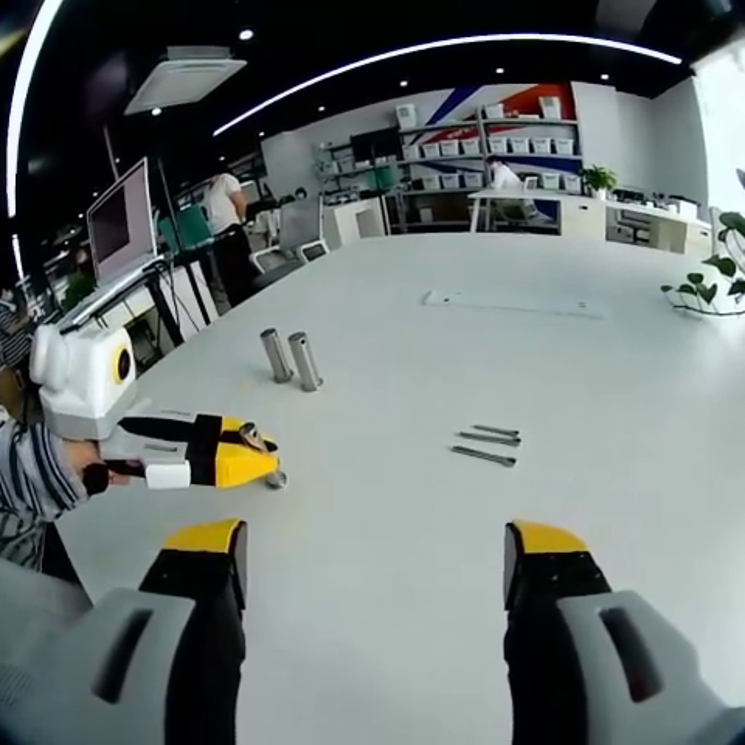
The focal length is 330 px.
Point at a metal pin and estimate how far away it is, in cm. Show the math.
Location: (312, 381)
Opposite edges: (297, 332), (314, 390)
Apparent span = sqrt((314 - 297)^2 + (390 - 332)^2) = 60 px
Real span ≈ 6.8 cm
Depth = focal length * real span / apparent span = 330 * 6.8 / 60 = 37.4 cm
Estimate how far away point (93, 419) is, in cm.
15.4
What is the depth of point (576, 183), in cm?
333.8
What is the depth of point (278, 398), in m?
0.366
